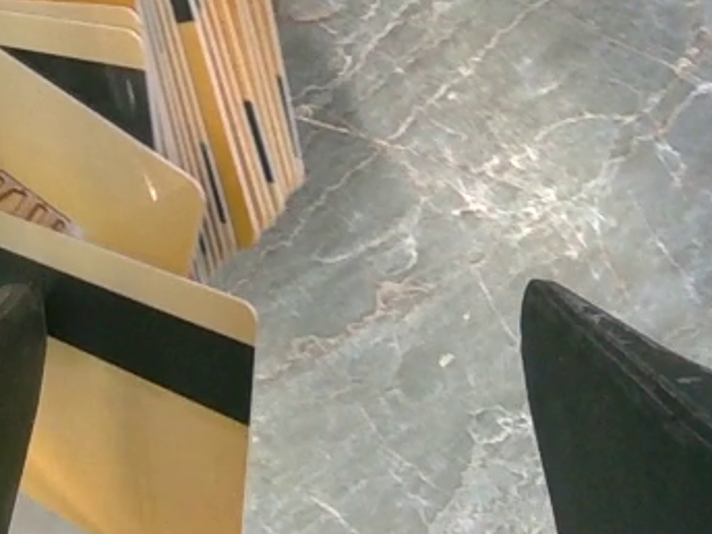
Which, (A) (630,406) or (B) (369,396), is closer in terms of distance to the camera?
(A) (630,406)

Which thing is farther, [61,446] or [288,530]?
[288,530]

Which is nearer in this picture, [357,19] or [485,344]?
[357,19]

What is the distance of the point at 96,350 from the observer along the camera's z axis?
0.145m

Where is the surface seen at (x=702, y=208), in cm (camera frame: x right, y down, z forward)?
(8.0, -1.4, 21.4)

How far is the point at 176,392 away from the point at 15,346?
2.6 centimetres

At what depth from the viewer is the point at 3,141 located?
0.144 m

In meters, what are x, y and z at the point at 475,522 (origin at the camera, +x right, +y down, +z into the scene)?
(0.030, 0.064, 0.236)

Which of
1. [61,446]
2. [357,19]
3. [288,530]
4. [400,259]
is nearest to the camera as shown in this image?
[61,446]

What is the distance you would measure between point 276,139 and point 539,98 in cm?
6.8

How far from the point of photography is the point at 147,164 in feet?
0.434

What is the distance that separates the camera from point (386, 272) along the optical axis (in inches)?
8.15

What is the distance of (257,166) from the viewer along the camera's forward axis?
6.05 inches

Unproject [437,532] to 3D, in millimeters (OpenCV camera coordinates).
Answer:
(20, 67, 236)

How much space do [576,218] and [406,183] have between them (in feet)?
0.135

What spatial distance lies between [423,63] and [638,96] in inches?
1.96

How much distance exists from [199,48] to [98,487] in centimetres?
7.7

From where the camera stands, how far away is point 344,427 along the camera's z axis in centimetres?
22.0

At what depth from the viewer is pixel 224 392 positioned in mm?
135

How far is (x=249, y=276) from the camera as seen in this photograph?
0.202 meters

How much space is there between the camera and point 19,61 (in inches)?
5.47

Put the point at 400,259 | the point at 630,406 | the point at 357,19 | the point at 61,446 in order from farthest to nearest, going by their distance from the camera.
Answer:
the point at 400,259 → the point at 357,19 → the point at 61,446 → the point at 630,406

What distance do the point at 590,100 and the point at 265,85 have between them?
80 millimetres
